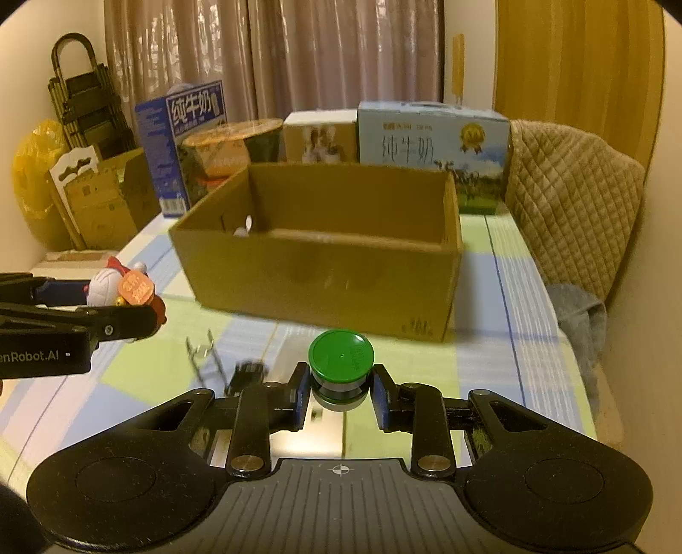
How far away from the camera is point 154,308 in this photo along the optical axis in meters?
0.161

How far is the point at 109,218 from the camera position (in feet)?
3.431

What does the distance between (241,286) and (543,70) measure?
2.391 ft

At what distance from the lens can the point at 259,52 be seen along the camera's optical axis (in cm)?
108.7

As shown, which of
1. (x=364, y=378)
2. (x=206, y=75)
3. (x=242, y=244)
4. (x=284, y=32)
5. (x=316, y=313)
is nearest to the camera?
(x=364, y=378)

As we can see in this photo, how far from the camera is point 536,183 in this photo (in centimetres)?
57.6

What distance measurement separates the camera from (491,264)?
463 millimetres

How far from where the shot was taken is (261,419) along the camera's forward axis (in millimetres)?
75

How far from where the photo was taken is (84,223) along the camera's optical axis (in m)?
1.064

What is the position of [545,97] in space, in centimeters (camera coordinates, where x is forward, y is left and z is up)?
(48.8, -44.8, 43.1)

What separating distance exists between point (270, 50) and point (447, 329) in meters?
1.448

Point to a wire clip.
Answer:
(205, 354)

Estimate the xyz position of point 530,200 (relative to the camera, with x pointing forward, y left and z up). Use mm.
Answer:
(596, -423, 211)

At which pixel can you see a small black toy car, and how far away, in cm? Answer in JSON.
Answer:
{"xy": [247, 373], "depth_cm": 32.1}

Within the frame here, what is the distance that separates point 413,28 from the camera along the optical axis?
1.013m

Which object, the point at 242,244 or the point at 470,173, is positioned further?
the point at 470,173

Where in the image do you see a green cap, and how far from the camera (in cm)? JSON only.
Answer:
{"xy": [341, 354], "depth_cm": 12.8}

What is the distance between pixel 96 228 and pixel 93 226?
0.023 meters

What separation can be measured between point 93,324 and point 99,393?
0.298 meters

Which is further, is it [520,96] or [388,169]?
[520,96]
